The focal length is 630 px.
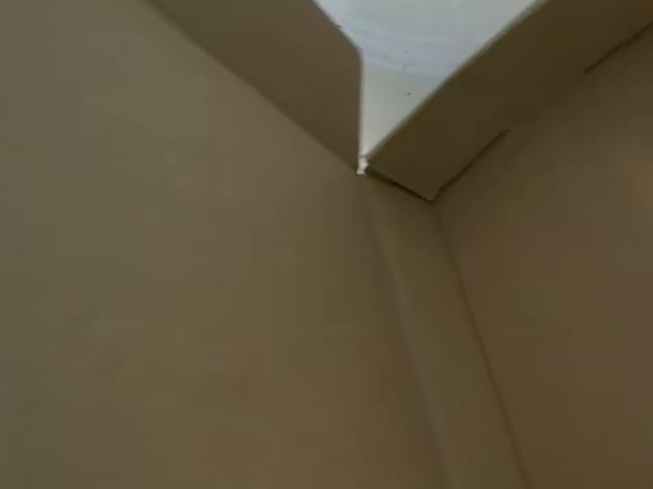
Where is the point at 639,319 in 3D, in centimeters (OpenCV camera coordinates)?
(10.9, 2.5, 20.5)

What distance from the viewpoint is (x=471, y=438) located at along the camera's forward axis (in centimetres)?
22.2

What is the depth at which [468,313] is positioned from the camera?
0.865 feet

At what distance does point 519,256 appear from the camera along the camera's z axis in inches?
9.91

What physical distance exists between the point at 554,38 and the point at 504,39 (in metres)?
0.020

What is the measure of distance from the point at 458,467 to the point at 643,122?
0.138m

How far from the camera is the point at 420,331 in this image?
0.234m

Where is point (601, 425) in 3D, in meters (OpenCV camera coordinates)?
(0.096, 0.061, 0.207)

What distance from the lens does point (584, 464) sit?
0.684 ft

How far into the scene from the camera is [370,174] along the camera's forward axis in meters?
0.265

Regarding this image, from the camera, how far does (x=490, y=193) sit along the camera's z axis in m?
0.270

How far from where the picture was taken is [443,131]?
0.267m

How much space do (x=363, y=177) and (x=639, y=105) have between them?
11.0 centimetres

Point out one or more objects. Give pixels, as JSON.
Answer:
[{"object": "big lid panel", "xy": [25, 299]}]
